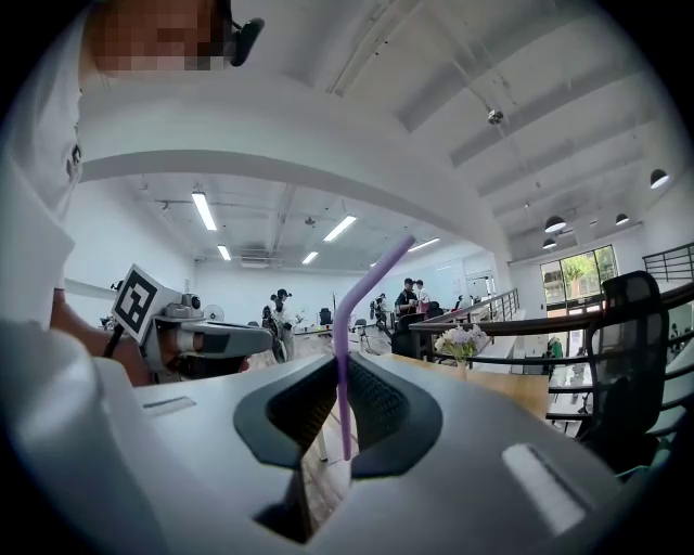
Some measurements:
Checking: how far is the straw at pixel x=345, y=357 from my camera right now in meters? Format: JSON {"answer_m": 0.09}
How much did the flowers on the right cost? I can't tell their price from a photo.
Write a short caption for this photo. Gripper at work in a bright, white-walled room
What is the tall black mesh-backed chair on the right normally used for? It is normally used for sitting on, often at a desk.
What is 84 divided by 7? It's 12.
